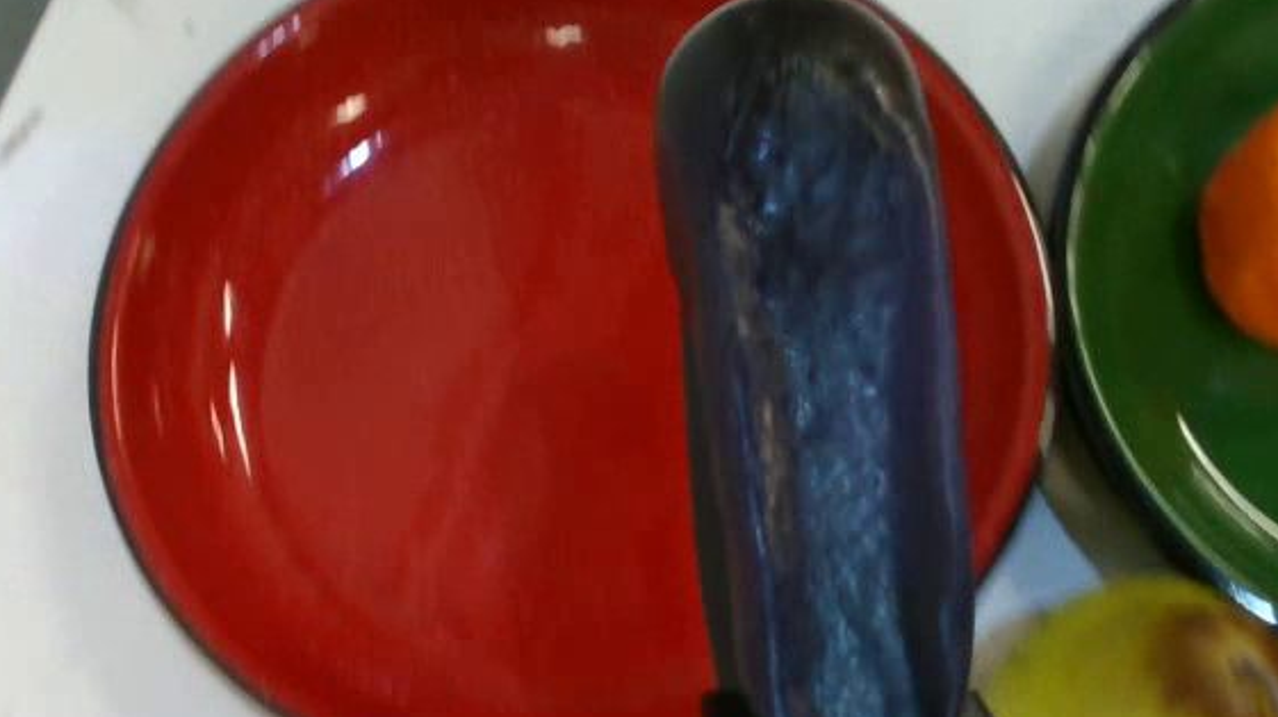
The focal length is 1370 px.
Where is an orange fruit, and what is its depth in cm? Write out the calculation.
Pixel: (1272, 210)
Edges: (1259, 121), (1259, 338)
Size in the image = 338 - 121 = 217 px
Real size ~ 5.4 cm
Depth = focal length * real size / size in the image = 1370 * 5.4 / 217 = 34.1 cm
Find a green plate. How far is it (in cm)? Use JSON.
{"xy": [1140, 301], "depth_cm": 36.3}
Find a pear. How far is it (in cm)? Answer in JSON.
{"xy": [1162, 702], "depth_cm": 26.8}
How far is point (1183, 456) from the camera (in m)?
0.353
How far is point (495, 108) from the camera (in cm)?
39.9
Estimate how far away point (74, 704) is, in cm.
37.2
